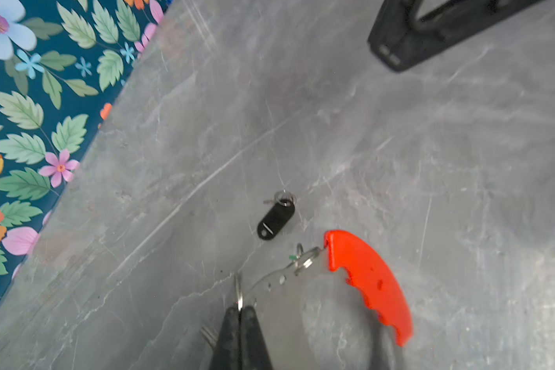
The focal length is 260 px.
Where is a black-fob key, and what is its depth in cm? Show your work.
Location: (279, 214)
Edge pixels: (258, 235), (290, 193)
Apparent span = √((290 - 258)² + (235 - 193)²) = 53 px
Real span ≈ 5.5 cm
Distance from the camera = focal length · real span / apparent span = 260 · 5.5 / 53 = 27.0 cm
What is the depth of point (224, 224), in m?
0.30
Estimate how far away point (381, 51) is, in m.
0.09
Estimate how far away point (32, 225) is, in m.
0.44
